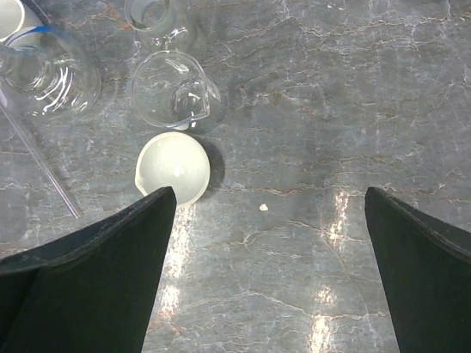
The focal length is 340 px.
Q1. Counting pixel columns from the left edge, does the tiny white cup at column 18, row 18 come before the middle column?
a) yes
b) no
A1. a

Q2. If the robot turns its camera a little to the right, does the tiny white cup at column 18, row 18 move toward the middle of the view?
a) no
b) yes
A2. a

